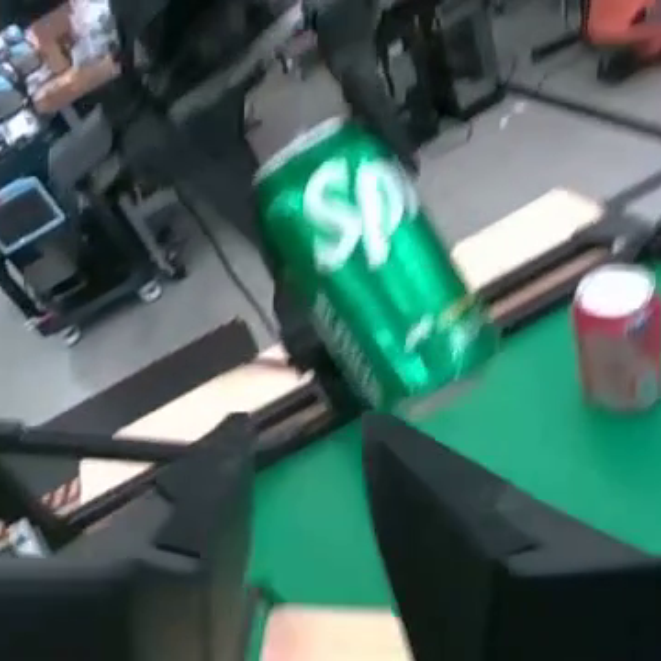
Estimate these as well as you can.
whats the distance to the green soda can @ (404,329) from the gripper fingers
a: 105 millimeters
b: 148 millimeters
b: 148 millimeters
